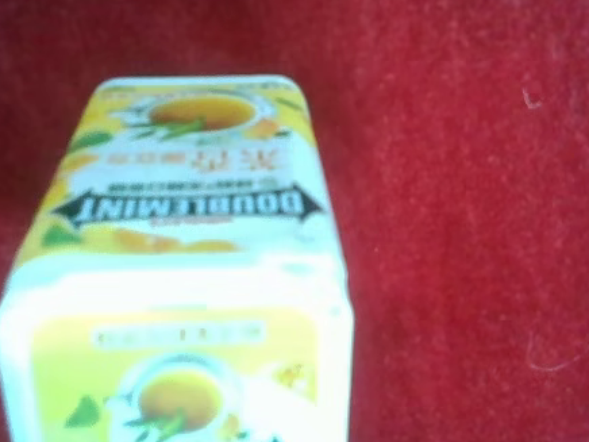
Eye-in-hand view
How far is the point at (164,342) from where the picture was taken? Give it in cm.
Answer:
approximately 9.8 cm
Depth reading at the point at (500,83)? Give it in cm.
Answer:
approximately 17.2 cm
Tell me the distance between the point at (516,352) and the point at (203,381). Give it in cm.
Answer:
approximately 12.2 cm
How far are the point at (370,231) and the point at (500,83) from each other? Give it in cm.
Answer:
approximately 4.2 cm
